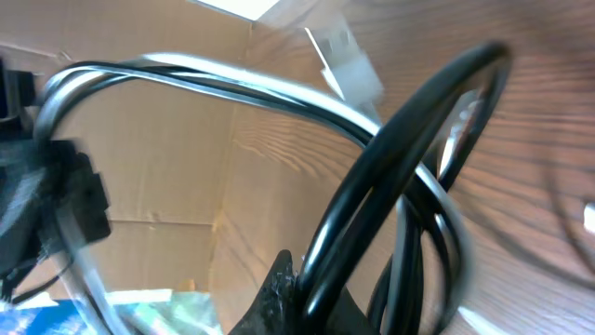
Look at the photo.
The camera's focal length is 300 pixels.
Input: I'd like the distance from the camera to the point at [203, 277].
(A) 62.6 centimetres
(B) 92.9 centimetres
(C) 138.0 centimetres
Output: (B)
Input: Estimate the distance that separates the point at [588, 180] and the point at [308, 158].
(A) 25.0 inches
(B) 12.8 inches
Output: (B)
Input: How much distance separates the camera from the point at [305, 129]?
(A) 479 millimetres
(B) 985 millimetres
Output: (A)
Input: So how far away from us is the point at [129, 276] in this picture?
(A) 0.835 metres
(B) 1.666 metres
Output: (A)
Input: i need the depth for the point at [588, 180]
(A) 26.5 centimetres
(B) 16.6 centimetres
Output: (B)
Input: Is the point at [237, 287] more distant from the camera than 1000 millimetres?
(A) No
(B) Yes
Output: (A)
